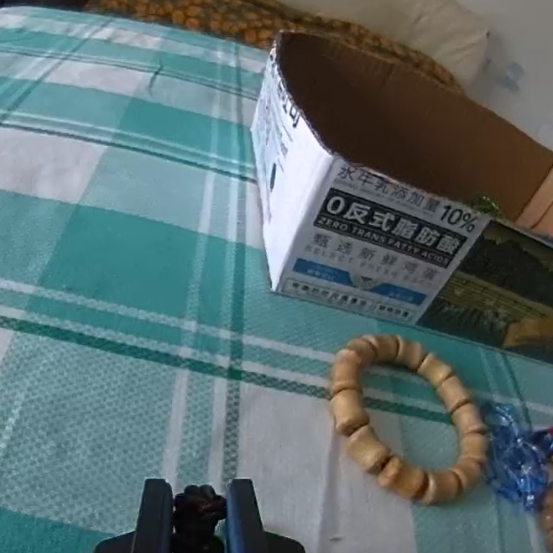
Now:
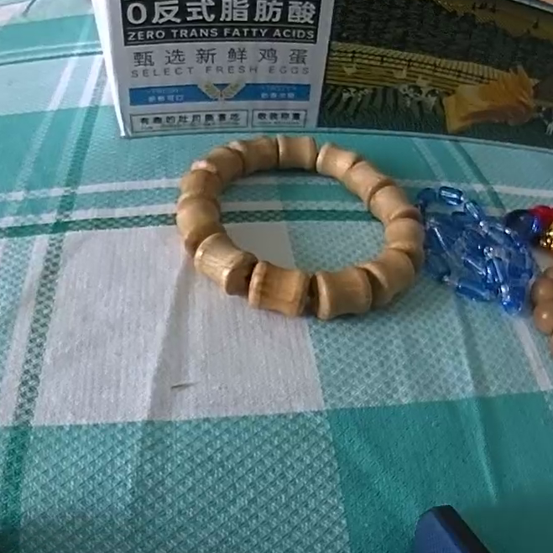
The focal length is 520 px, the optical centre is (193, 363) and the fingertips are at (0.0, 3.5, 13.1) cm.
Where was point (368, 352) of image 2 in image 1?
[444, 530]
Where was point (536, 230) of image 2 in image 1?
[552, 447]
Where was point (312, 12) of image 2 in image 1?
[455, 246]
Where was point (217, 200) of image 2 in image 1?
[360, 389]
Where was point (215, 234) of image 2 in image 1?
[366, 426]
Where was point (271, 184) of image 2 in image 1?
[385, 375]
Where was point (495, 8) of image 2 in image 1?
out of view
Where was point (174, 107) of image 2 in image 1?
[323, 283]
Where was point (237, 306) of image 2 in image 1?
[367, 482]
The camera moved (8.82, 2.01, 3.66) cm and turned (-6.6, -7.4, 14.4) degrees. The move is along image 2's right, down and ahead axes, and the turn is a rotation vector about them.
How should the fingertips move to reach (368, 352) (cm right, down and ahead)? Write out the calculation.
Same point in image 1: (444, 530)
Lens distortion: too large to triangulate
Estimated depth ≈ 14.0 cm
Right of the camera ≈ 4.9 cm
Down from the camera ≈ -0.3 cm
Offset = (right, down, depth) - fingertips = (4.9, -0.3, 14.0) - (0.0, 3.5, 13.1) = (4.9, -3.8, 0.9) cm
Between the fingers? no
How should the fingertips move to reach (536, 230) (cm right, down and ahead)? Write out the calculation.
Same point in image 1: (552, 447)
Lens distortion: too large to triangulate
Estimated depth ≈ 16.4 cm
Right of the camera ≈ 13.2 cm
Down from the camera ≈ -5.1 cm
Offset = (right, down, depth) - fingertips = (13.2, -5.1, 16.4) - (0.0, 3.5, 13.1) = (13.2, -8.6, 3.3) cm
Between the fingers? no
